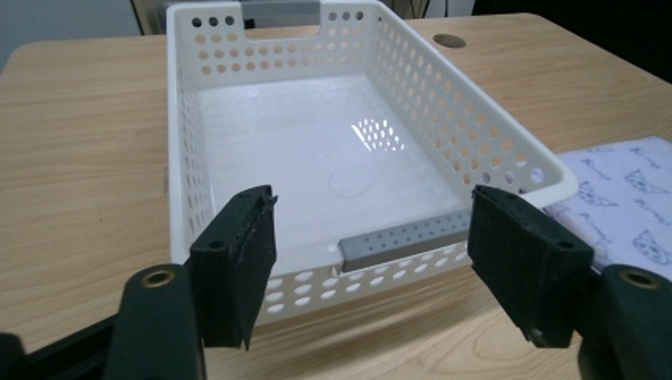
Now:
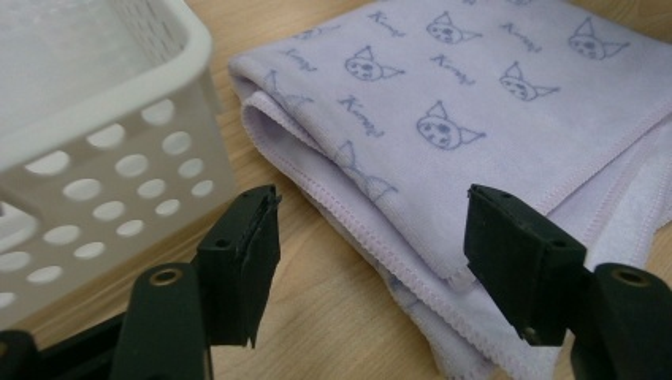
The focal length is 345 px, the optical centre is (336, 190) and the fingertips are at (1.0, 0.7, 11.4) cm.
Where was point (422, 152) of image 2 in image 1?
[641, 260]
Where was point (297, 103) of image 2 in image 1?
[560, 209]
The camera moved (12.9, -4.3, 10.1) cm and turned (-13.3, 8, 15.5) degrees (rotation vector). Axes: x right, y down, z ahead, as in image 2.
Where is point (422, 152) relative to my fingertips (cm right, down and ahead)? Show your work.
Match in image 1: (641, 260)
Lens distortion: small
Corrected for the turn = (641, 260) rotated by (13.3, -8, -15.5) degrees = (563, 107)
Parallax in x = 563 - 422 = 141 px
Pixels from centre = 563 - 336 = 227 px
Depth = (focal length * move right - pixels from centre * move ahead) / parallax = (345 * 12.9 - 227 * 10.1) / 141 = (4450.5 - 2292.7) / 141 = 2157.8 / 141 = 15.3 cm
Right of the camera = (x - centre x) * depth / focal length = (422 - 336) * 15.3 / 345 = 3.8 cm
Down from the camera = (y - centre y) * depth / focal length = (152 - 190) * 15.3 / 345 = -1.7 cm
From the fingertips = (right, down, depth) - fingertips = (3.8, -1.7, 15.3) - (1.0, 0.7, 11.4) = (2.8, -2.4, 3.9) cm
If I closed now, would that point be between the fingertips? no
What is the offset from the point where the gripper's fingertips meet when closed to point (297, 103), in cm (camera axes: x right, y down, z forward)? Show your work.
Match in image 1: (560, 209)
Lens distortion: small
Corrected for the turn = (560, 209) rotated by (13.3, -8, -15.5) degrees = (490, 78)
Parallax in x = 490 - 297 = 193 px
Pixels from centre = 490 - 336 = 154 px
Depth = (focal length * move right - pixels from centre * move ahead) / parallax = (345 * 12.9 - 154 * 10.1) / 193 = (4450.5 - 1555.4) / 193 = 2895.1 / 193 = 15.0 cm
Right of the camera = (x - centre x) * depth / focal length = (297 - 336) * 15.0 / 345 = -1.7 cm
Down from the camera = (y - centre y) * depth / focal length = (103 - 190) * 15.0 / 345 = -3.8 cm
From the fingertips = (right, down, depth) - fingertips = (-1.7, -3.8, 15.0) - (1.0, 0.7, 11.4) = (-2.7, -4.5, 3.6) cm
If I closed now, would that point be between the fingertips? no
